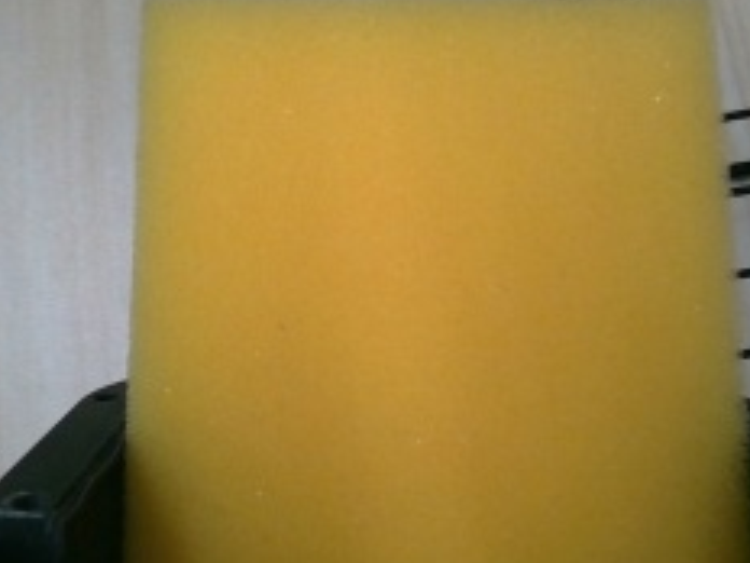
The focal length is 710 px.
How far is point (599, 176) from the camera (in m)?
0.07
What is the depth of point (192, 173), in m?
0.07
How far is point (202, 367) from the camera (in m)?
0.07
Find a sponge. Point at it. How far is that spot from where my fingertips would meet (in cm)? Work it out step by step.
Where the fingertips would meet: pixel (400, 406), depth: about 11.2 cm
Sponge: pixel (428, 383), depth: about 6.7 cm
Ahead = object depth - fingertip depth = 6.7 - 11.2 = -4.5 cm
Right of the fingertips: about -0.1 cm
Down from the fingertips: about -0.5 cm
Total distance = sqrt(ahead^2 + right^2 + down^2) = sqrt((-4.5)^2 + (-0.1)^2 + (-0.5)^2) = 4.5 cm
